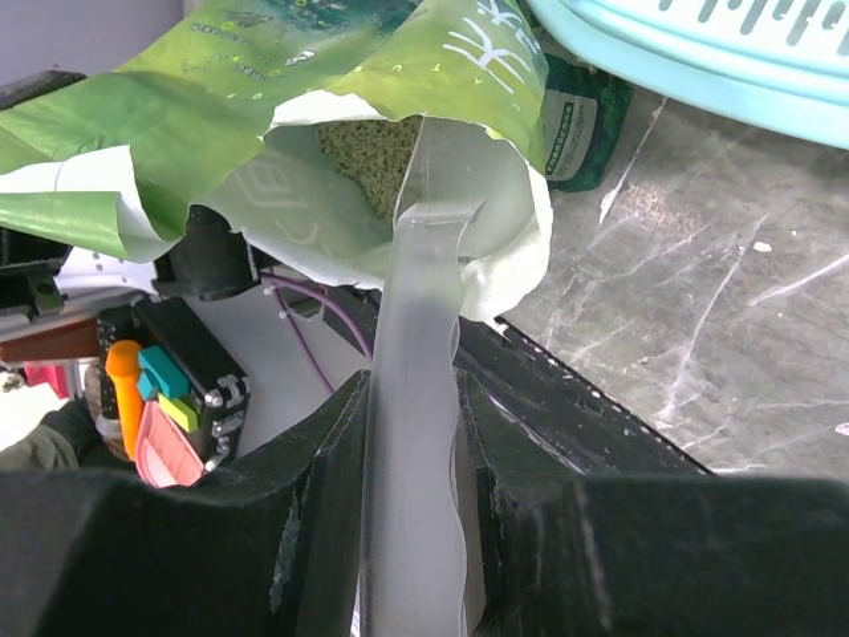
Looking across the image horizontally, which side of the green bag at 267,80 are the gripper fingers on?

Right

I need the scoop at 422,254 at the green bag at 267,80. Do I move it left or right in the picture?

Left

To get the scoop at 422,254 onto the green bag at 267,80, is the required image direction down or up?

Up

